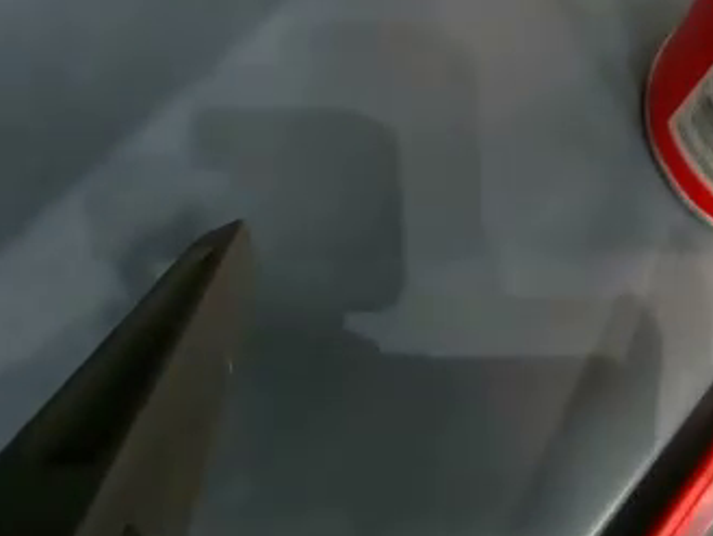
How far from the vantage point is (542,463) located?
0.14 m

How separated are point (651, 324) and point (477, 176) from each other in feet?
0.17

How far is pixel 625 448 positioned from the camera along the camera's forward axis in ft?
0.47

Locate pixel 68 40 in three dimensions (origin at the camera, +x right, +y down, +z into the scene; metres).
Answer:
(-0.064, -0.052, 0.177)

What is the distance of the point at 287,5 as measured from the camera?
176 mm

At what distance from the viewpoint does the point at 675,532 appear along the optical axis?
13.8cm

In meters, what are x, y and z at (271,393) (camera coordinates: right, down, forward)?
(-0.017, 0.026, 0.152)

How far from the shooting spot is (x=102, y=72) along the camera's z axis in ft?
0.57

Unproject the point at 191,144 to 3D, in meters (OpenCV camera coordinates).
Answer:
(-0.035, -0.027, 0.168)

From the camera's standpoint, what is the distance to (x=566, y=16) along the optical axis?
0.558ft

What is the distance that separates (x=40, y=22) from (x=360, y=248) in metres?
0.09

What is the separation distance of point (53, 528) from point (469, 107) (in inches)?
4.86

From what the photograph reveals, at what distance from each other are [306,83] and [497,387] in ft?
0.27

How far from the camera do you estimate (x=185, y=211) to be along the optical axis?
16.4cm

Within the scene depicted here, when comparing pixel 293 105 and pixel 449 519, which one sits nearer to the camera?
pixel 449 519

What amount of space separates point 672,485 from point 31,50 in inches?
6.78

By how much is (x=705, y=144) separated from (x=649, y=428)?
0.200 ft

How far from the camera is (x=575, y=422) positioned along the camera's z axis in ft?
0.47

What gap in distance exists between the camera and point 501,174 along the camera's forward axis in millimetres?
160

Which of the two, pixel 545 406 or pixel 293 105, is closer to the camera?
pixel 545 406

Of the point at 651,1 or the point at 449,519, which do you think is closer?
the point at 449,519
